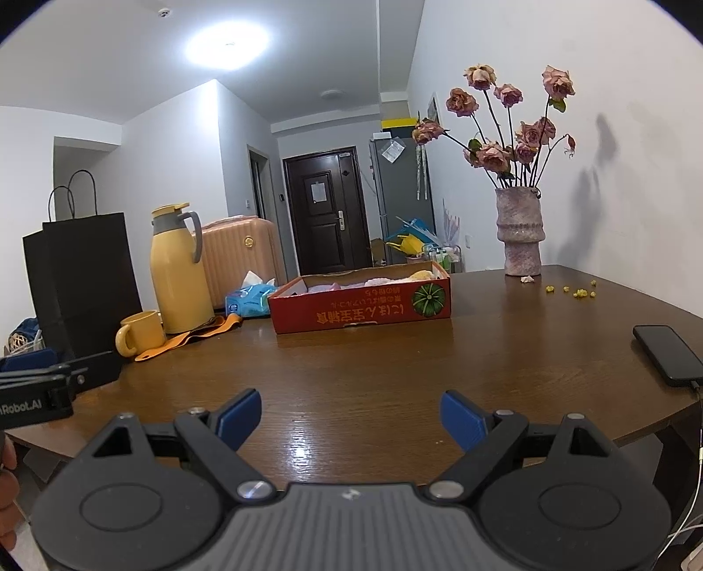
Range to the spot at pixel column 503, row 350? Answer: About 15.6 inches.
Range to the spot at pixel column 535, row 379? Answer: About 12.3 inches.
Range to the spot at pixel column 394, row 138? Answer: About 116.9 inches.
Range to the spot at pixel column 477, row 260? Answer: About 74.9 inches.
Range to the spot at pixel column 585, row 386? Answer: About 10.8 inches.
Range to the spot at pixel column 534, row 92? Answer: About 29.9 inches.
